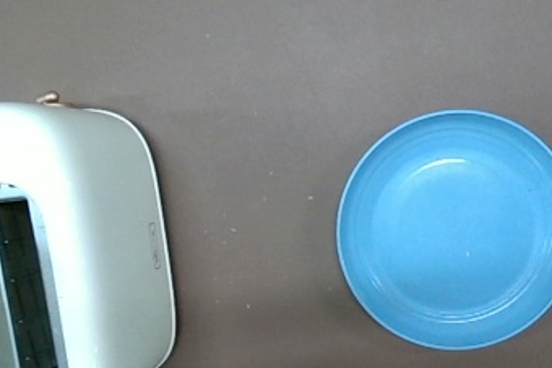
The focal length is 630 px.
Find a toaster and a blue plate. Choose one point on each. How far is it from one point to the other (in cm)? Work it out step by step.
Toaster: pixel (49, 180), depth ≈ 38.6 cm
Blue plate: pixel (457, 221), depth ≈ 53.4 cm
Offset in the image plane ≈ 27.9 cm
Depth offset = 53.4 − 38.6 = 14.8 cm
Straight-line distance = √(offset in the image plane² + depth offset²) = √(27.9² + 14.8²) = 31.6 cm
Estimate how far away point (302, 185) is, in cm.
54.1
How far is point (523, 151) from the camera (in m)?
0.515
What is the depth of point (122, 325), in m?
0.431
